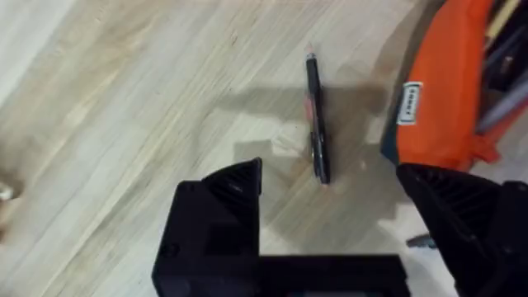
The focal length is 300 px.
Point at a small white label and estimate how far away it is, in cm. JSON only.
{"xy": [407, 102], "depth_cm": 26.8}
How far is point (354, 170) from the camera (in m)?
0.314
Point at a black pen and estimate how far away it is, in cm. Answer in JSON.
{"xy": [318, 120], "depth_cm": 30.9}
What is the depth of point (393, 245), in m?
0.312
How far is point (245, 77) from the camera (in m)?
0.325
